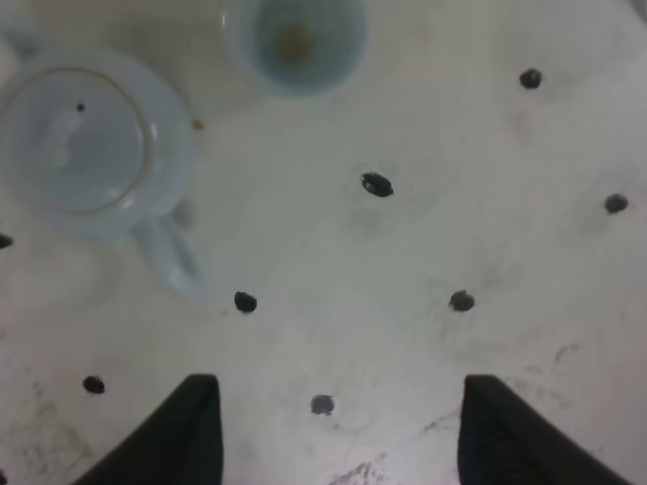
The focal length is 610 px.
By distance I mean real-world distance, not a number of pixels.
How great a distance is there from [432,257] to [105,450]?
17.6 centimetres

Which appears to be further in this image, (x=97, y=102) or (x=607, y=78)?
(x=607, y=78)

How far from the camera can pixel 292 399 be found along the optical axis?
291mm

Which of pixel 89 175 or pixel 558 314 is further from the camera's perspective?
pixel 558 314

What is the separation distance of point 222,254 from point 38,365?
0.096 m

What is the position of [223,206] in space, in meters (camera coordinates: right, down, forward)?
(-0.048, -0.019, 0.280)

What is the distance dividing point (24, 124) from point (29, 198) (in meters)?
0.023

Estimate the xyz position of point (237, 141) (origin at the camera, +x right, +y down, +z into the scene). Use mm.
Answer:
(-42, -48, 278)

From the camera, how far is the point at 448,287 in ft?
0.959

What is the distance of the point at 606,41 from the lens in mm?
290

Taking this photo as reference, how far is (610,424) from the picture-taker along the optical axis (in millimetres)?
307

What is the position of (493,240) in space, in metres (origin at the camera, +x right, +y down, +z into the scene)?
(0.078, -0.003, 0.292)

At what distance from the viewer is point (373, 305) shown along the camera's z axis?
29.0cm

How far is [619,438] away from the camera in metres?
0.308

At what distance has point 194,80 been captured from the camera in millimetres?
274

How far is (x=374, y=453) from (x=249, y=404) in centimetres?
6.5

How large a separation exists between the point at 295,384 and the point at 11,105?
6.59 inches

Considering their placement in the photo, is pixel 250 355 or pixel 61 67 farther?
pixel 250 355

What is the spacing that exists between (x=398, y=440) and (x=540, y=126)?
16.3cm

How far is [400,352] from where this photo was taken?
293 mm

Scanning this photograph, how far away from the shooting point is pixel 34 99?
0.195m
